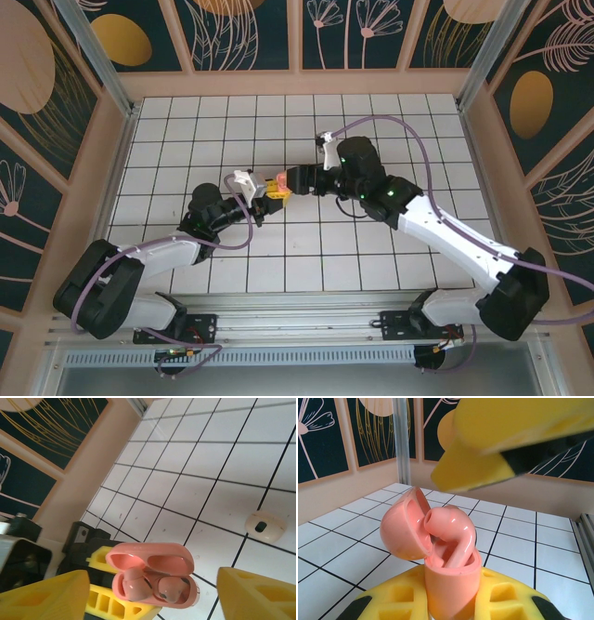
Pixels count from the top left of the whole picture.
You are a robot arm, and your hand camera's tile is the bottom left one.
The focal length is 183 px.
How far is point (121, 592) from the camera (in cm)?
12.8
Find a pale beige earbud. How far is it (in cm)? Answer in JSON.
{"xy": [264, 526], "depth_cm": 28.4}
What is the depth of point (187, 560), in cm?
10.9
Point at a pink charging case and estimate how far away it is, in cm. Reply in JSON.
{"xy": [152, 575], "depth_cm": 12.3}
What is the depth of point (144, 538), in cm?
44.3
